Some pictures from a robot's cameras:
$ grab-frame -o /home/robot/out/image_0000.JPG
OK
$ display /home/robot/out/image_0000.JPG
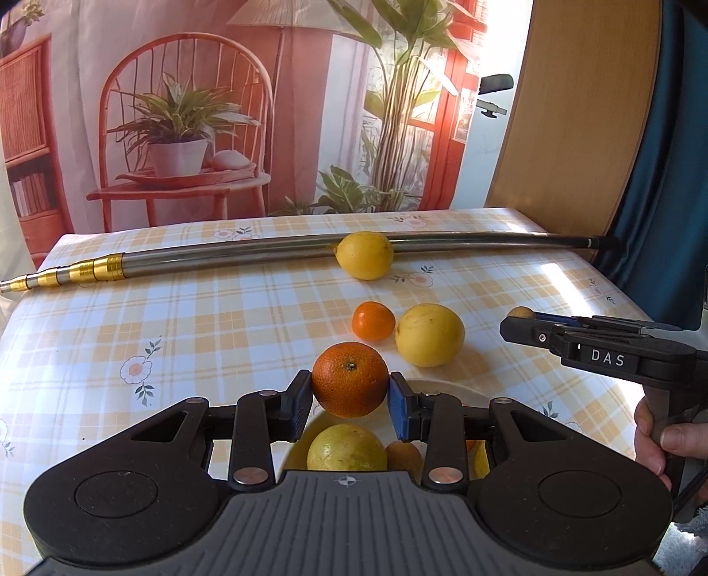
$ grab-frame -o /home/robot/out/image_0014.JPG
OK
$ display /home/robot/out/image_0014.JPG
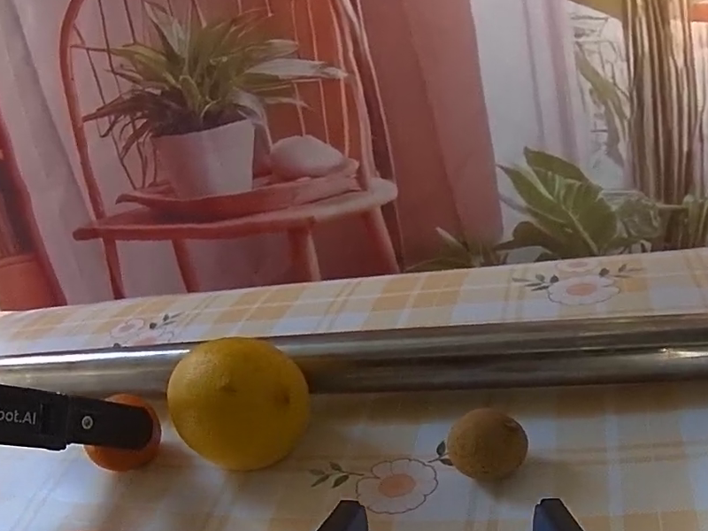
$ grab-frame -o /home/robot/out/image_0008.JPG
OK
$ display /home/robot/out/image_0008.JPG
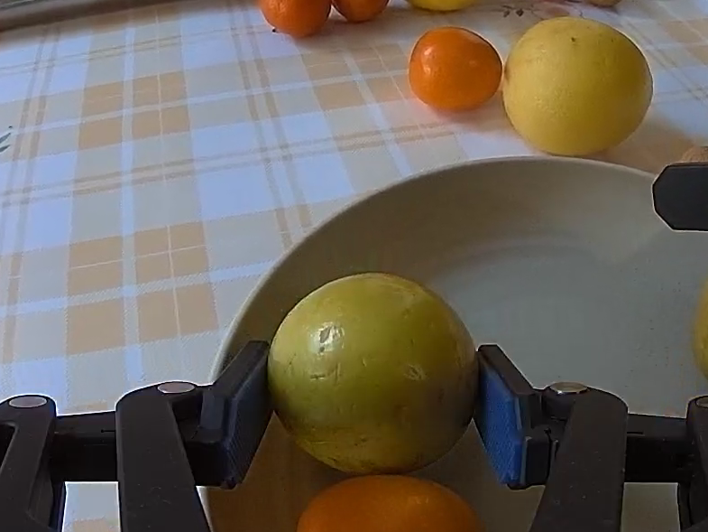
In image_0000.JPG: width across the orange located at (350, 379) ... 3 centimeters
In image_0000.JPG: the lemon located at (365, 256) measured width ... 6 centimeters
